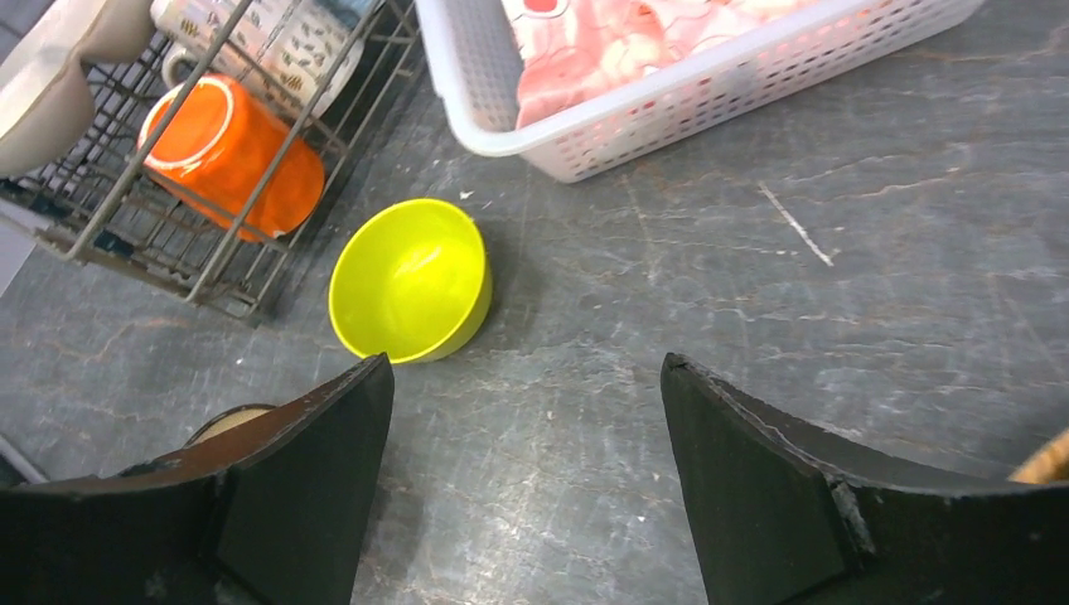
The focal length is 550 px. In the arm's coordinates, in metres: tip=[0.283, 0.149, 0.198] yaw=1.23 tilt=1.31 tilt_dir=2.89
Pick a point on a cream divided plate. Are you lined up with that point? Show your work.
Cream divided plate: pixel (91, 30)
Going straight down, the gripper lands at: (635, 455)
Error right in the picture ≈ -0.310 m
Error up in the picture ≈ 0.266 m
Picture right, in the arm's axes = (cos(yaw), sin(yaw)) = (cos(1.23), sin(1.23)) = (0.334, 0.942)
Picture up, in the arm's axes = (-sin(yaw), cos(yaw)) = (-0.942, 0.334)
Move = error right · picture right + error up · picture up = -0.310 · (0.334, 0.942) + 0.266 · (-0.942, 0.334) = (-0.354, -0.203) m
Target = tip + move = (0.283, 0.149) + (-0.354, -0.203) = (-0.071, -0.054) m
Length of the move = √((-0.354)² + (-0.203)²) = 0.408 m
Lined up (within 0.02 m)? 0.408 ≥ 0.02, so no
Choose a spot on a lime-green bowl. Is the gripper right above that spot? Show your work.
Lime-green bowl: pixel (410, 282)
Going straight down, the gripper lands at: (635, 455)
Error right in the picture ≈ -0.150 m
Error up in the picture ≈ 0.128 m
Picture right, in the arm's axes = (cos(yaw), sin(yaw)) = (cos(1.23), sin(1.23)) = (0.334, 0.942)
Picture up, in the arm's axes = (-sin(yaw), cos(yaw)) = (-0.942, 0.334)
Move = error right · picture right + error up · picture up = -0.150 · (0.334, 0.942) + 0.128 · (-0.942, 0.334) = (-0.171, -0.099) m
Target = tip + move = (0.283, 0.149) + (-0.171, -0.099) = (0.112, 0.050) m
Length of the move = √((-0.171)² + (-0.099)²) = 0.198 m
Lined up (within 0.02 m)? 0.198 ≥ 0.02, so no
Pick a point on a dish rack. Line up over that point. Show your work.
Dish rack: pixel (109, 207)
Going straight down, the gripper lands at: (635, 455)
Error right in the picture ≈ -0.243 m
Error up in the picture ≈ 0.119 m
Picture right, in the arm's axes = (cos(yaw), sin(yaw)) = (cos(1.23), sin(1.23)) = (0.334, 0.942)
Picture up, in the arm's axes = (-sin(yaw), cos(yaw)) = (-0.942, 0.334)
Move = error right · picture right + error up · picture up = -0.243 · (0.334, 0.942) + 0.119 · (-0.942, 0.334) = (-0.193, -0.189) m
Target = tip + move = (0.283, 0.149) + (-0.193, -0.189) = (0.090, -0.040) m
Length of the move = √((-0.193)² + (-0.189)²) = 0.270 m
Lined up before moving (within 0.02 m)? 0.270 ≥ 0.02, so no
